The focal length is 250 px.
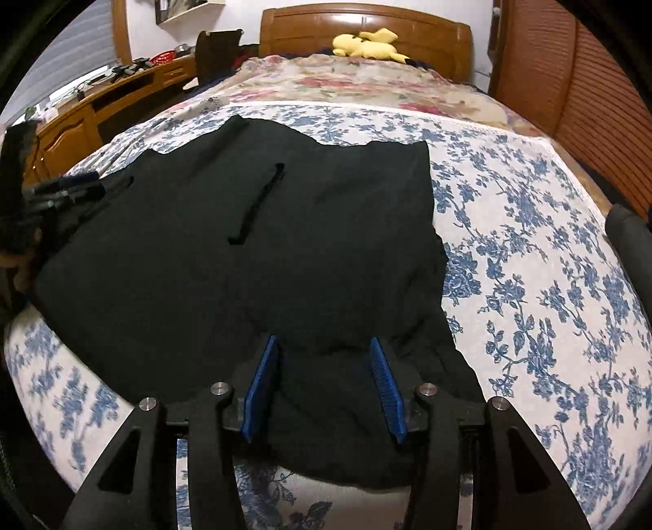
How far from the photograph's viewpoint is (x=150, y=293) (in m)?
0.16

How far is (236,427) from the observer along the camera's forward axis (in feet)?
0.21

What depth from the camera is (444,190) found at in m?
0.23

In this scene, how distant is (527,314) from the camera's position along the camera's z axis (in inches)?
5.51

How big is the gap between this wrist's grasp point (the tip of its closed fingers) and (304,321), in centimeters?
2.5

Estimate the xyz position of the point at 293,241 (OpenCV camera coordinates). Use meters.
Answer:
(-0.023, -0.022, 0.188)

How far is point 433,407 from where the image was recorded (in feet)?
0.22

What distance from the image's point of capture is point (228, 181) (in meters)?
0.24

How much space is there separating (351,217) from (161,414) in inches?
7.21

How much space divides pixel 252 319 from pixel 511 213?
0.27m

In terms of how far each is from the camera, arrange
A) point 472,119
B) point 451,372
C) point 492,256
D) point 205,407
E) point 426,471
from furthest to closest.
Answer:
point 472,119
point 492,256
point 451,372
point 205,407
point 426,471

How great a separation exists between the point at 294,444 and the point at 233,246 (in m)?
0.15

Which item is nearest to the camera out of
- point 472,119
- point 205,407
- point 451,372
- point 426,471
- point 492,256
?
point 426,471

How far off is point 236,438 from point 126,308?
6.19 inches

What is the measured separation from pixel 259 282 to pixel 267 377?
0.08m

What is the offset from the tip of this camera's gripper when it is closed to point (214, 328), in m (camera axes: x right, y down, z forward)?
(-0.071, 0.000, 0.021)

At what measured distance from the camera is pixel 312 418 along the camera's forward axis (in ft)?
0.36

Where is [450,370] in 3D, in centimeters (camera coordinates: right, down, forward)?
(7.0, 5.5, 12.0)

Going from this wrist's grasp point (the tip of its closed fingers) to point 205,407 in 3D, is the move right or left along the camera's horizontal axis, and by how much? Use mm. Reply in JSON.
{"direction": "left", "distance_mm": 40}

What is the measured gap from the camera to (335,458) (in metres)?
0.10

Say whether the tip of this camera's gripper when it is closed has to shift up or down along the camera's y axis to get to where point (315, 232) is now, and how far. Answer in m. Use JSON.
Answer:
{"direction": "up", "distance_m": 0.067}

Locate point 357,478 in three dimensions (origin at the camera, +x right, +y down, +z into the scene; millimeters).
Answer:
(16, 97, 88)

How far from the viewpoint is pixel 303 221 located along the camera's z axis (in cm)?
20.0

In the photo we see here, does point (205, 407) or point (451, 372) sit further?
point (451, 372)

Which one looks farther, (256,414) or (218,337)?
(218,337)

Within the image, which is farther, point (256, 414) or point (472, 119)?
point (472, 119)

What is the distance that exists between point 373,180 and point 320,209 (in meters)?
0.07
